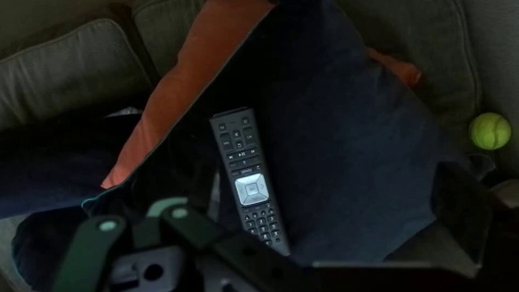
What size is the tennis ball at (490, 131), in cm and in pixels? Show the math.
Actual size ≈ 6.3 cm
Edge pixels: (490, 113), (490, 150)
Size in the image = 150 − 113 = 37 px
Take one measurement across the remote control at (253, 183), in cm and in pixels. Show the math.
Actual size ≈ 4.4 cm
Edge pixels: (232, 189), (269, 179)
Size in the image = √((269 − 232)² + (189 − 179)²) = 38 px
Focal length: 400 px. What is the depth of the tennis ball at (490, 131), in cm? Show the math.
Distance = focal length × actual size / size in the image = 400 × 6.3 / 37 = 68.1 cm
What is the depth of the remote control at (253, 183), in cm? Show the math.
Distance = focal length × actual size / size in the image = 400 × 4.4 / 38 = 46.3 cm
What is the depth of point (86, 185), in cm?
70.5
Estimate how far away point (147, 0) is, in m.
0.77
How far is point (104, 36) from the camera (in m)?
0.75
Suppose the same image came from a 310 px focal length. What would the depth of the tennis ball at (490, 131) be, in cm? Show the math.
Distance = focal length × actual size / size in the image = 310 × 6.3 / 37 = 52.8 cm
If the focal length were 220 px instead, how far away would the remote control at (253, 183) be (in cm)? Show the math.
Distance = focal length × actual size / size in the image = 220 × 4.4 / 38 = 25.5 cm
